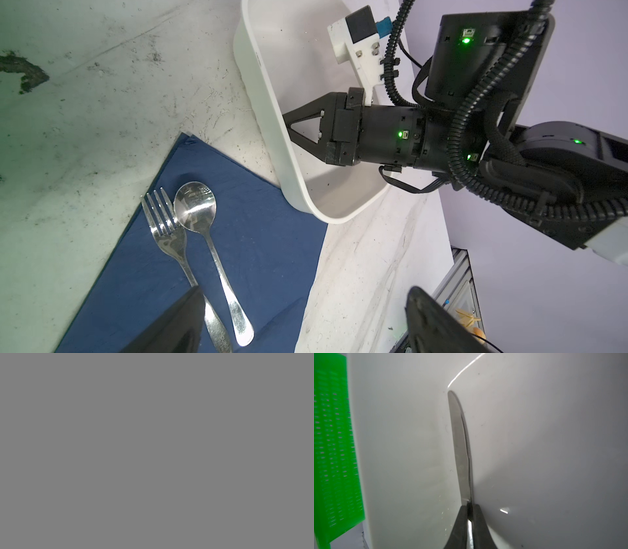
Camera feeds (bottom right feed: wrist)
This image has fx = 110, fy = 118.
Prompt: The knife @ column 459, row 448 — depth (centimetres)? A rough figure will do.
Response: Approx. 10 cm

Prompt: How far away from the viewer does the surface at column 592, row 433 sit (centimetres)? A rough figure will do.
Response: Approx. 5 cm

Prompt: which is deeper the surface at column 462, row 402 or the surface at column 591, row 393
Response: The surface at column 462, row 402

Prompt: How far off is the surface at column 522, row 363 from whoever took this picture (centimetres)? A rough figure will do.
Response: Approx. 6 cm

